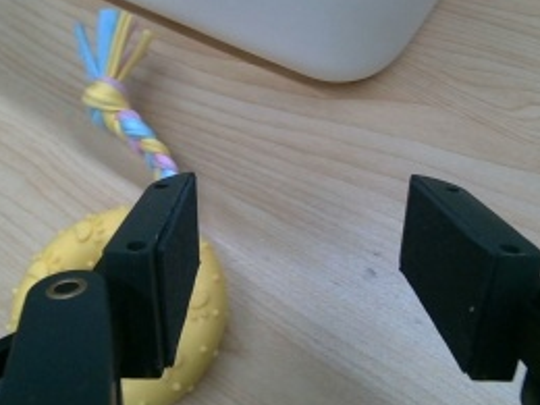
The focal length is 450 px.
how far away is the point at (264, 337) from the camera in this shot 15.5 cm, roughly.
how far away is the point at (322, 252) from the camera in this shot 17.0 cm, roughly.
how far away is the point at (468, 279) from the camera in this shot 7.9 cm, roughly.
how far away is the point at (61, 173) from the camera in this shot 18.9 cm, roughly.
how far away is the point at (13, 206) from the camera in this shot 18.1 cm, roughly.
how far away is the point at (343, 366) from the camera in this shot 15.0 cm, roughly.
